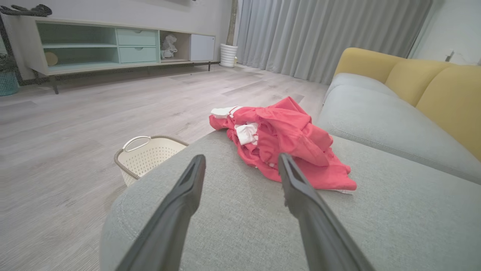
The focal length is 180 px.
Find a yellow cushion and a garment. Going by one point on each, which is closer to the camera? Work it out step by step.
Yellow cushion: at (413, 73), depth ≈ 150.8 cm
Garment: at (286, 134), depth ≈ 24.5 cm
Comparison: 24.5 < 150.8
Answer: garment
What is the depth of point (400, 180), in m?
0.326
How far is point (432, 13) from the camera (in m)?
2.302
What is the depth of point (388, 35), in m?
2.788
